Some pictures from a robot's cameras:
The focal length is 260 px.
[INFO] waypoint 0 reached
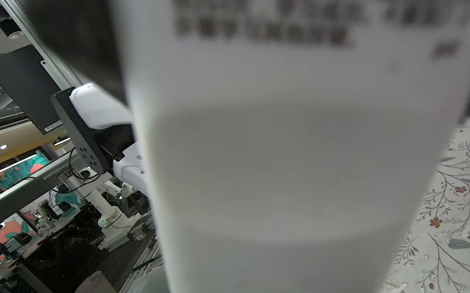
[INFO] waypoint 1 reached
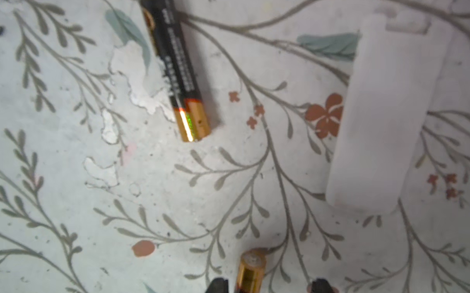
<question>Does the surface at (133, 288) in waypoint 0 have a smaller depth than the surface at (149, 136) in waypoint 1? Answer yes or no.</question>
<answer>No.</answer>
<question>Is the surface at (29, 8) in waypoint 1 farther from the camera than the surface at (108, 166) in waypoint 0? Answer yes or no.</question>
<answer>No.</answer>
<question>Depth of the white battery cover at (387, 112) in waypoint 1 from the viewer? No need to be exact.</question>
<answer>Around 80 millimetres.</answer>
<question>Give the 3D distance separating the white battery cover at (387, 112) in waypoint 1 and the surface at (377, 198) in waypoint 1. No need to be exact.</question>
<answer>Around 27 millimetres.</answer>
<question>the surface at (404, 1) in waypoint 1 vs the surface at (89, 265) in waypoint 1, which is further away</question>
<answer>The surface at (89, 265) in waypoint 1.</answer>
